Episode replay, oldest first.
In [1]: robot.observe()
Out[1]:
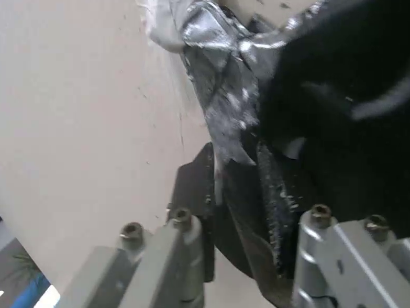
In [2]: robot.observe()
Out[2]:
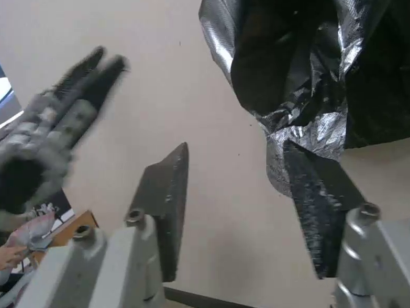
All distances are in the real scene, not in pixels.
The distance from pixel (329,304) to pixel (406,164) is 12.1in.
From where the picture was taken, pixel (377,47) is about 11.8in away.
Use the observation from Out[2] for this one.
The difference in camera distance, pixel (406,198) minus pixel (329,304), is -6.6in.
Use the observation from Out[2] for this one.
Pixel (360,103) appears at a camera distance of 13.3in.
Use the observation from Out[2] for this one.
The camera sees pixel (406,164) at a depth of 14.7in.
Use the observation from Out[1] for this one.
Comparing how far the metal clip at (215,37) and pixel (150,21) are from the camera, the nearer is the metal clip at (215,37).
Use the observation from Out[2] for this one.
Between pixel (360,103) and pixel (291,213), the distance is 10.4in.
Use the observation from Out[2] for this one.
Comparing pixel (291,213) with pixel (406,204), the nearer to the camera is pixel (406,204).
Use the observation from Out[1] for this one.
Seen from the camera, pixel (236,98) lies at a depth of 6.4in.
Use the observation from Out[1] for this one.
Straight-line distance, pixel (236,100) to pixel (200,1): 2.3in.
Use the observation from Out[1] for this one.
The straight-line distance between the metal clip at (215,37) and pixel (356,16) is 3.2in.
